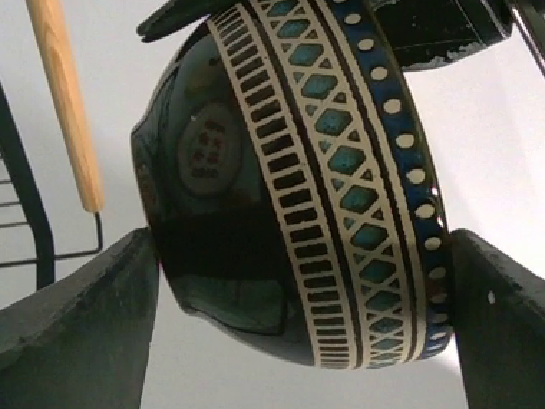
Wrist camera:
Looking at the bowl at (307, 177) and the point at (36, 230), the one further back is the point at (36, 230).
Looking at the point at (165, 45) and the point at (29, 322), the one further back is the point at (165, 45).
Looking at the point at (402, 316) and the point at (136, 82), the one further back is the point at (136, 82).
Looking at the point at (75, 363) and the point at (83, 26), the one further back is the point at (83, 26).
